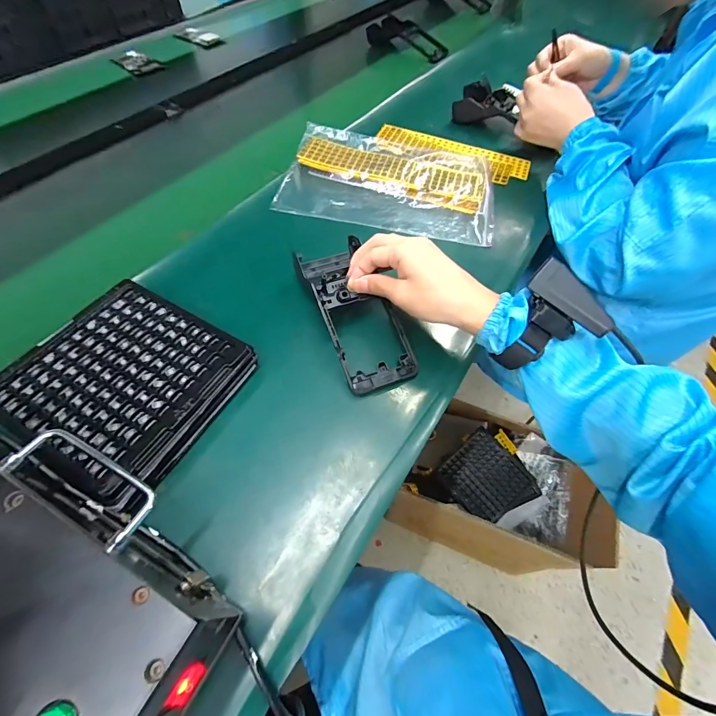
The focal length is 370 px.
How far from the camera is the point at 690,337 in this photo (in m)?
0.554

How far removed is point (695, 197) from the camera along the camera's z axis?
0.379 m

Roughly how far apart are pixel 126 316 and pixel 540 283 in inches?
14.65

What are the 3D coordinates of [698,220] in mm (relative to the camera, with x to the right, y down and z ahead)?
(354, -143, 388)

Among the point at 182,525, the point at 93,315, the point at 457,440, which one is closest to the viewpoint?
the point at 182,525

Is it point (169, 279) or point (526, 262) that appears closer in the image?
point (169, 279)

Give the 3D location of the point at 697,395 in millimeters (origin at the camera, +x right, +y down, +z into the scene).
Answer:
(261, 29, 286)

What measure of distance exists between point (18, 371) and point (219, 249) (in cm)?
22.8

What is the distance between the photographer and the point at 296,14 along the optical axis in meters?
1.189

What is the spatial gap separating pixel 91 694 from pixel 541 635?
39.66 inches

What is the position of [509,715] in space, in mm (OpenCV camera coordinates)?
(132, 312, 326)

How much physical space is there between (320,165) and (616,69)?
499mm

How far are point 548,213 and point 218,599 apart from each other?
57.3cm

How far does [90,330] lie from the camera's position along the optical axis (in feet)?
1.138

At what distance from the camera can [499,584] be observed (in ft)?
3.007

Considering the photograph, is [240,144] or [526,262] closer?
[526,262]

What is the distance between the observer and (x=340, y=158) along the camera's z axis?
1.785 feet

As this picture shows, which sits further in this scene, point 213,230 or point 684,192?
point 213,230

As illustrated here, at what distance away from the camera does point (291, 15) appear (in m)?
1.176

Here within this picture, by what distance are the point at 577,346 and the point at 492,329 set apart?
0.068 meters

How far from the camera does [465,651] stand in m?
0.384

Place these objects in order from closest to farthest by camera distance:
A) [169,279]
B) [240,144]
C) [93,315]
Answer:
[93,315], [169,279], [240,144]

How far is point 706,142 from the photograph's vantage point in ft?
1.196
